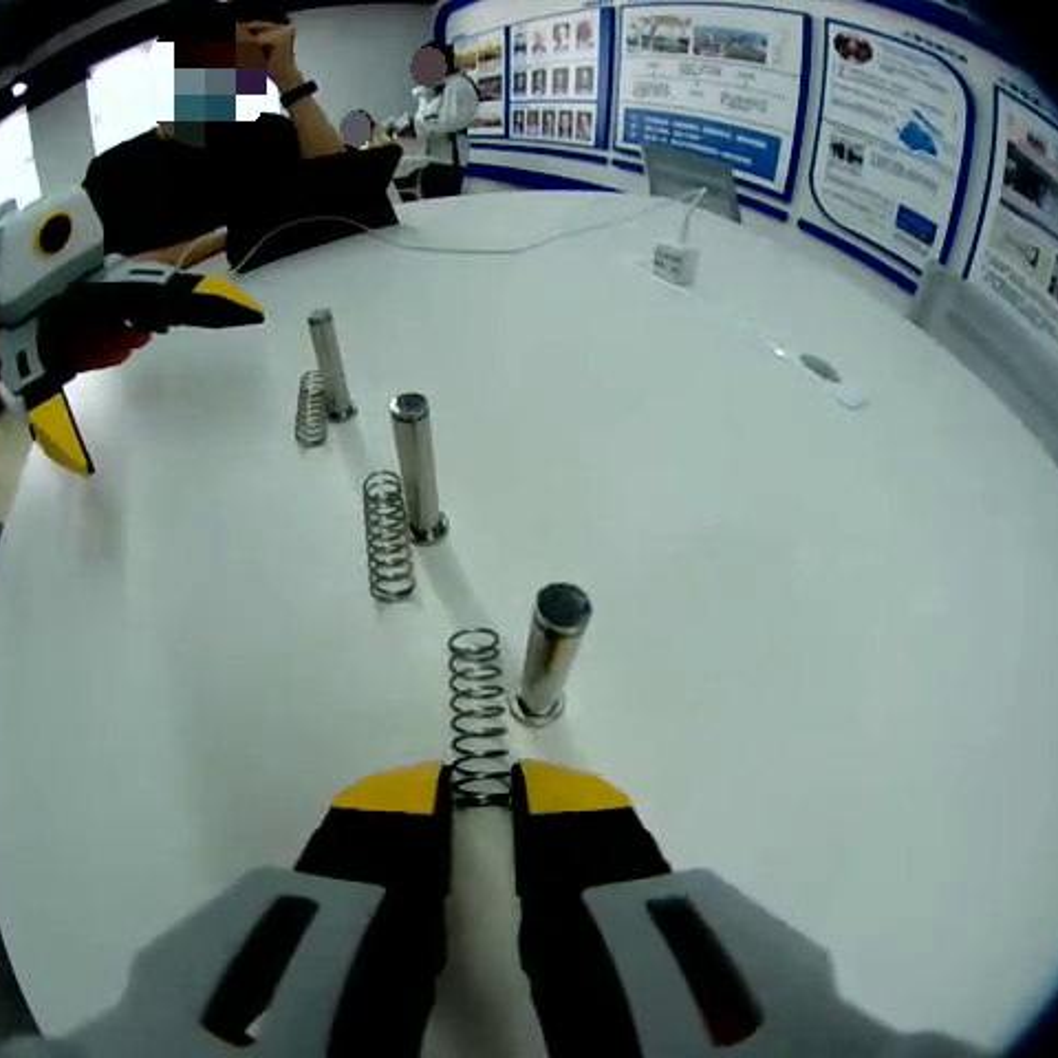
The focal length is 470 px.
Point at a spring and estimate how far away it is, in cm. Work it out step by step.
Location: (477, 671)
Edges: (451, 718), (506, 716)
Size in pixels = sqrt((506 - 451)^2 + (718 - 716)^2) = 55 px
Actual size ≈ 1.6 cm
Distance from the camera = focal length * actual size / size in pixels = 470 * 1.6 / 55 = 13.7 cm
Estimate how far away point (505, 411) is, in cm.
22.3
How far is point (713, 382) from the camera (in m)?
0.25
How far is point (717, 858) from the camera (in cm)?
9.9
